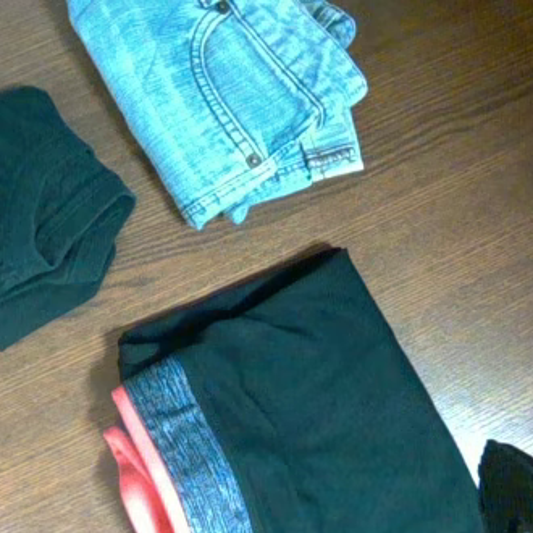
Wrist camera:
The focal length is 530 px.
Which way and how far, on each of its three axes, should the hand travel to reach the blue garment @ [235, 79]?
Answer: right by 1.1 inches, up by 2.1 inches and forward by 12.0 inches
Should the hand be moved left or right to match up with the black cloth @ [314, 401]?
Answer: right
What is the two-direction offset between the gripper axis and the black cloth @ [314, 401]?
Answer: right by 3.1 inches and down by 5.3 inches
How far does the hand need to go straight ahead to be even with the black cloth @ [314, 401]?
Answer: roughly 8.1 inches
